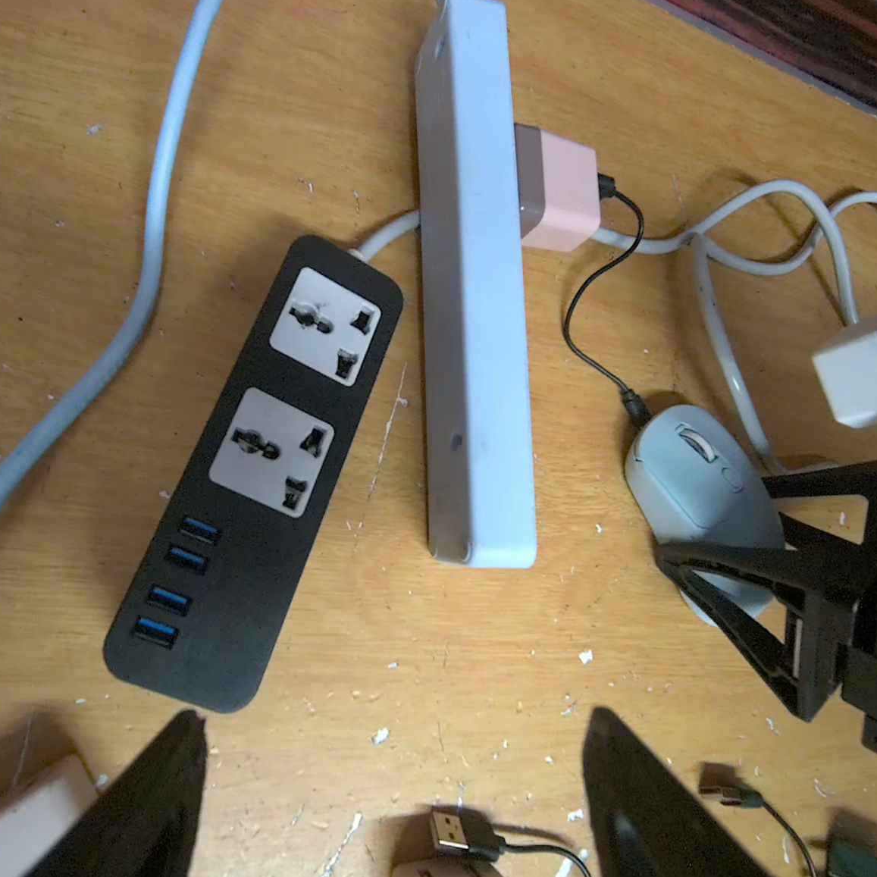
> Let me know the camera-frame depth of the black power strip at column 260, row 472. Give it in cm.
17.5 cm.
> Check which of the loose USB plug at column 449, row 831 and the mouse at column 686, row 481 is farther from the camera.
The mouse.
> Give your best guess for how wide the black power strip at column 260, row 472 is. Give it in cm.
4.8 cm.
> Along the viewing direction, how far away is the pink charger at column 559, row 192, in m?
0.220 m.
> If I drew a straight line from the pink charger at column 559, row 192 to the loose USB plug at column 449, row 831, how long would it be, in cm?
24.8 cm.
